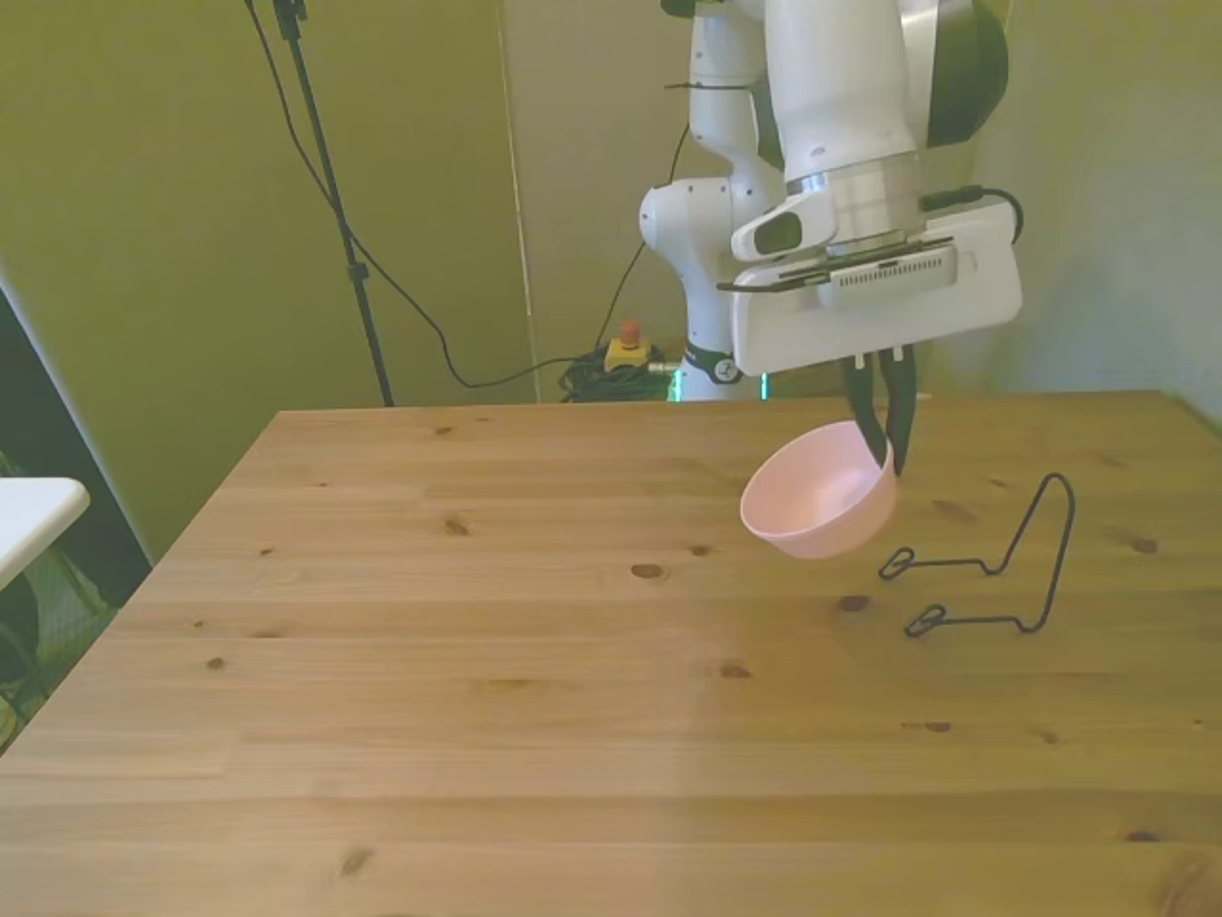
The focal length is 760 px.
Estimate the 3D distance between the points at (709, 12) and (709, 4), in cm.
1.4
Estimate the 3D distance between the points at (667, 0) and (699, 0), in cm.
3.6
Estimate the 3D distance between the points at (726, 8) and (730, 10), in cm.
0.6
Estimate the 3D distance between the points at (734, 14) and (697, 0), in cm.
5.0
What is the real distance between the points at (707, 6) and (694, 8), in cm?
1.5
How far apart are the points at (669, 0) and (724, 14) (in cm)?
6.7
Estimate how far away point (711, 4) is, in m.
0.844
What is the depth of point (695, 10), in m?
0.853
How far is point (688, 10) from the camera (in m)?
0.852
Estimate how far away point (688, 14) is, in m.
0.860
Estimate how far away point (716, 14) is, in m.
0.862
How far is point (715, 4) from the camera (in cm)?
84.4
